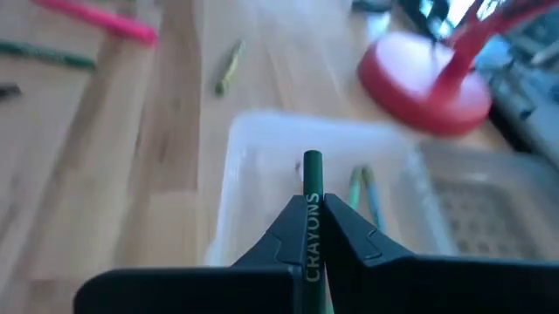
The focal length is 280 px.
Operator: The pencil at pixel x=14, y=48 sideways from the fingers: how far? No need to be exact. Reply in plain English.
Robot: The sideways correction needed to align the end effector with the pencil at pixel x=14, y=48 is 23 centimeters to the left.
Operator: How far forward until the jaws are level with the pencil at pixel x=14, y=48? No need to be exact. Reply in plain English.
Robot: Measured along the approach axis, the fingertips are short of the pencil at pixel x=14, y=48 by 15 centimeters.
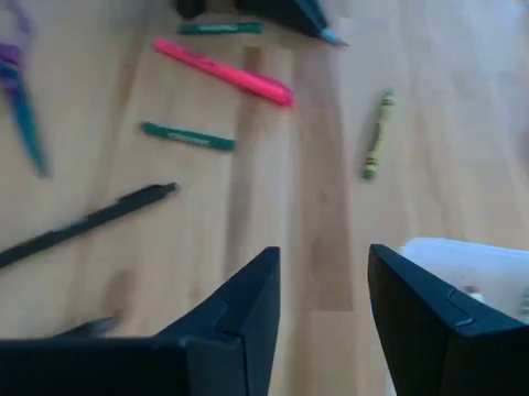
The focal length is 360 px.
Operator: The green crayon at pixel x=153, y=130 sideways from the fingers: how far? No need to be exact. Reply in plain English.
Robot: The sideways correction needed to align the end effector with the green crayon at pixel x=153, y=130 is 11 centimeters to the left.
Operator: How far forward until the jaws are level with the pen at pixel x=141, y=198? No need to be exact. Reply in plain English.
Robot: Measured along the approach axis, the fingertips are short of the pen at pixel x=141, y=198 by 14 centimeters.
